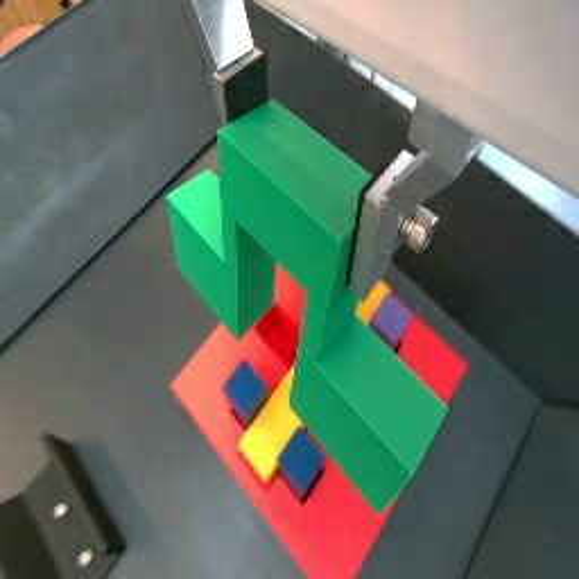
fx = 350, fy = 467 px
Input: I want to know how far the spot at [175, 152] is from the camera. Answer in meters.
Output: About 0.549 meters from the camera.
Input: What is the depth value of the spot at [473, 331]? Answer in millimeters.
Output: Its depth is about 441 millimeters.
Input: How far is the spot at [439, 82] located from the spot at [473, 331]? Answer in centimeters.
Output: I get 43.5 centimeters.
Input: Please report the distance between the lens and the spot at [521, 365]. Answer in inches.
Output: Its depth is about 16.2 inches.
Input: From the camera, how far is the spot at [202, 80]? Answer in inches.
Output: That's 22.2 inches.
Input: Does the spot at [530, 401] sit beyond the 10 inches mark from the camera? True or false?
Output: True.
